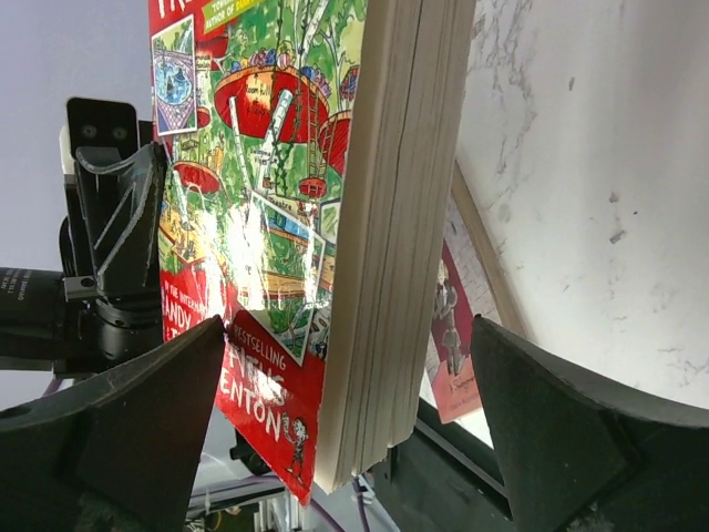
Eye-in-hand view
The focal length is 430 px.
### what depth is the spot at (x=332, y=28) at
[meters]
0.097 m.

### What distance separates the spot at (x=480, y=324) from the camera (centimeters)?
13.8 cm.

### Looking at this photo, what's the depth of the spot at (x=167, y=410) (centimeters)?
10.2 cm.

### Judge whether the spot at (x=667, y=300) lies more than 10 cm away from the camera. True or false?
True.

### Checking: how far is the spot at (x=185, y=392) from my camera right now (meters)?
0.113 m.

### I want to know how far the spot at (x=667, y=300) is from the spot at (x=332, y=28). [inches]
7.4 in.

